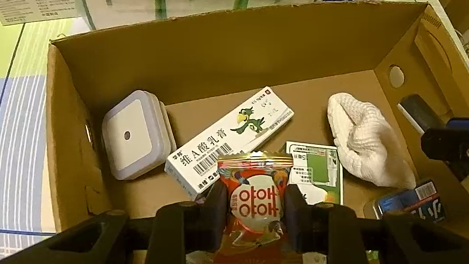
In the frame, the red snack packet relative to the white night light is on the right.
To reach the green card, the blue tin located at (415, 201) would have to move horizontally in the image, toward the left.
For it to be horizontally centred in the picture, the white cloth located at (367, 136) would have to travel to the left.
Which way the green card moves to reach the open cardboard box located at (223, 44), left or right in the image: left.
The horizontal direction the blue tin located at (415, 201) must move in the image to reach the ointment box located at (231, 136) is left.
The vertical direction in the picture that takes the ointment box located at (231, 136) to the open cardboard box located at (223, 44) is up.
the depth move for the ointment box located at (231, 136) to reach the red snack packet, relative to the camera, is closer
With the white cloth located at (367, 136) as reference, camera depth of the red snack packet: closer.
